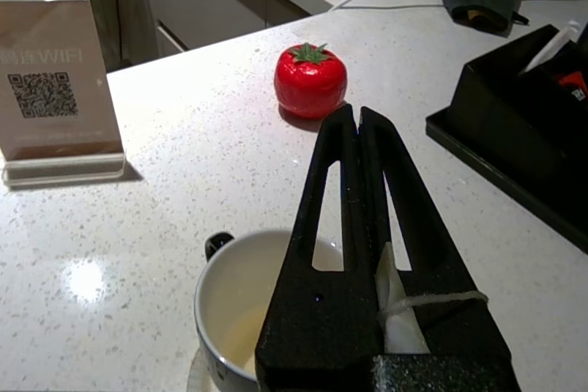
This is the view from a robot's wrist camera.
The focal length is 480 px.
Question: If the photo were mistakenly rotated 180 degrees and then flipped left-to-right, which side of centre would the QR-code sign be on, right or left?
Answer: left

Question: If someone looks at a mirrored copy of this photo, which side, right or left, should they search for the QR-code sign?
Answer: right

